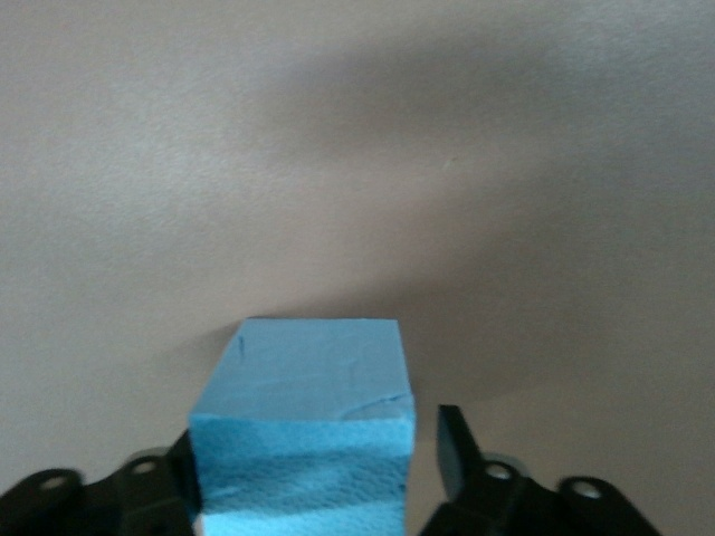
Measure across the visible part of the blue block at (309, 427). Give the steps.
Actual span: about 5.8 cm
Edges: (190, 427), (413, 427)
Apparent span = 413 - 190 = 223 px
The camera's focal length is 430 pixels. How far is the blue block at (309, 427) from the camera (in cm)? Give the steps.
Depth = focal length * actual span / apparent span = 430 * 5.8 / 223 = 11.2 cm
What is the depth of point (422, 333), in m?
0.17
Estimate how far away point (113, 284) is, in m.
0.16
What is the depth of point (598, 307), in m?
0.16
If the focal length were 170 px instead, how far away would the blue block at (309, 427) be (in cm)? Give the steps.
Depth = focal length * actual span / apparent span = 170 * 5.8 / 223 = 4.4 cm
